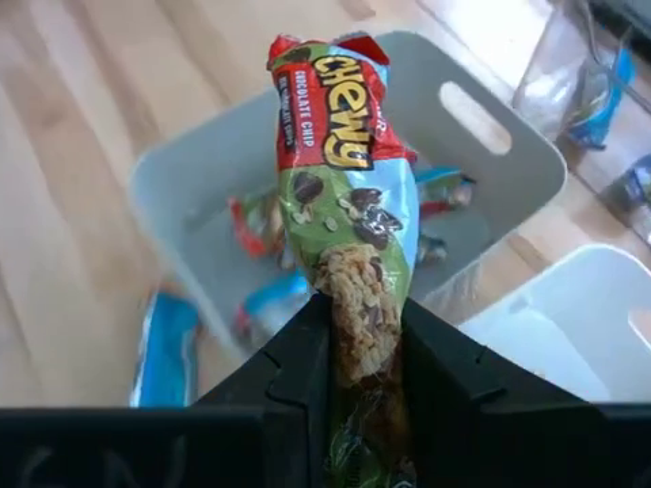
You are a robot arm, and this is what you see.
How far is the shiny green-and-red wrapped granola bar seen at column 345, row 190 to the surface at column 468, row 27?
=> That's roughly 14.9 inches.
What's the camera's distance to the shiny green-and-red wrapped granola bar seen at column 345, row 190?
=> Roughly 3.9 inches.
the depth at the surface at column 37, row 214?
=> Approximately 11.4 inches.
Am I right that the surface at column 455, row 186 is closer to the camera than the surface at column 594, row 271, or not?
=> No.
